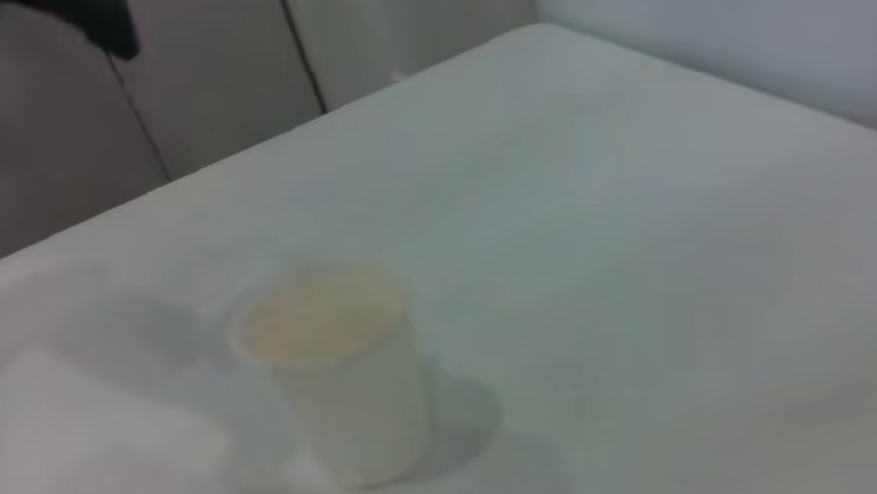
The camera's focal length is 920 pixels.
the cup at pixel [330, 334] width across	6.0 centimeters.
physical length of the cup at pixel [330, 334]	9.6 centimeters.
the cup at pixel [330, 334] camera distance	39.1 centimeters.
